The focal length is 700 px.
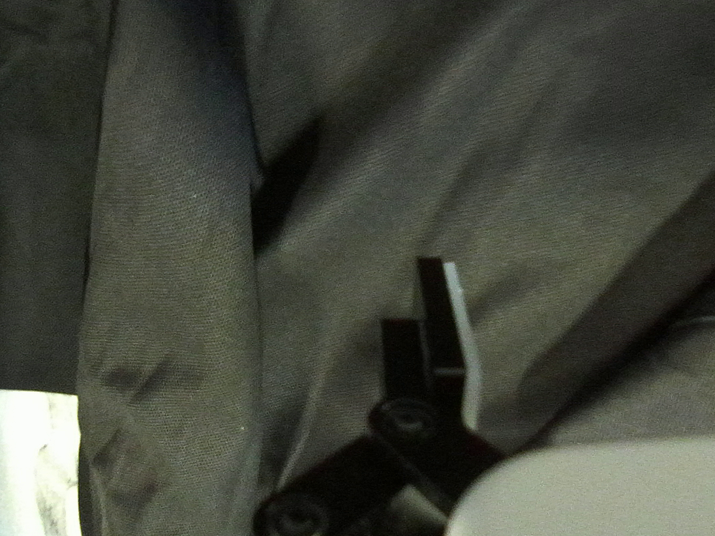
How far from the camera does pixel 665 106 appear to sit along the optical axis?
171mm

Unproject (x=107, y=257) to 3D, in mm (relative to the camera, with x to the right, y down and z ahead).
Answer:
(-72, -3, 203)

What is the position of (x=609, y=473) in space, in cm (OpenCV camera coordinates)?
(2.6, 2.1, 7.3)

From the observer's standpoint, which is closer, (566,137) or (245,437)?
(566,137)

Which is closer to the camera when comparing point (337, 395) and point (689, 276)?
point (689, 276)

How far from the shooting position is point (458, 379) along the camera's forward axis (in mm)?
106

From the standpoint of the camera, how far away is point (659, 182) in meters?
0.179

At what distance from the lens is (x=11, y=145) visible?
0.232 metres

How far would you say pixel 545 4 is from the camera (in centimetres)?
16.8

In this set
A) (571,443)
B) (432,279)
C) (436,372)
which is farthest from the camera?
(571,443)

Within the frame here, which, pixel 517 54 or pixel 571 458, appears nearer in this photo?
pixel 571 458

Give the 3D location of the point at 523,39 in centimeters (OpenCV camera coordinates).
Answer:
(4.0, -5.5, 17.3)

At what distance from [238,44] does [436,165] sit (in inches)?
2.50

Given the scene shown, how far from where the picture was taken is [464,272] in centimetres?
20.5

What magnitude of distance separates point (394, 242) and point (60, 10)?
11.6 centimetres

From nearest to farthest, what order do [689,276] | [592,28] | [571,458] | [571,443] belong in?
[571,458], [592,28], [689,276], [571,443]

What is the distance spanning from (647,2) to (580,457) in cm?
12.6

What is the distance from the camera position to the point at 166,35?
0.548ft

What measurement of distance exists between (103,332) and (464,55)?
0.134m

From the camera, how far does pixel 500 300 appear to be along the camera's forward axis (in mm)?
205

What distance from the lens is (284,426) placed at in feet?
0.777

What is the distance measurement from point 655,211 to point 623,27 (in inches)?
1.86

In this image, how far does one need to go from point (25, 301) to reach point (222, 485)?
10.3 centimetres
